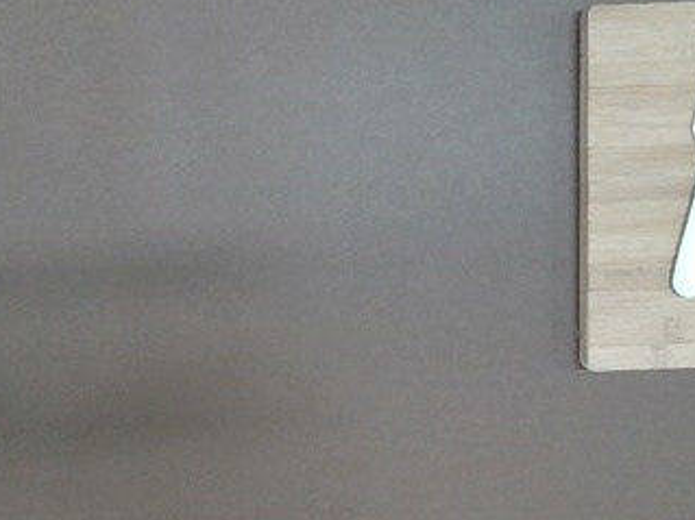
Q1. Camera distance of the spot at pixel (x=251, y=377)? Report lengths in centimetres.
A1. Somewhere near 57.1 cm.

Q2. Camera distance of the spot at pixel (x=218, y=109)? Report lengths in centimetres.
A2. Somewhere near 55.3 cm.

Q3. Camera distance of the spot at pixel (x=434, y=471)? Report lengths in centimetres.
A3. Somewhere near 58.6 cm.

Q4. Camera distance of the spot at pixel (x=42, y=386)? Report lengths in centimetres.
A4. Somewhere near 56.2 cm.

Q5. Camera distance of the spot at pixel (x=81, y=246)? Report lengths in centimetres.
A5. Somewhere near 55.5 cm.

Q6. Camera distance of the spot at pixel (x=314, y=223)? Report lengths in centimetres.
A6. Somewhere near 56.4 cm.

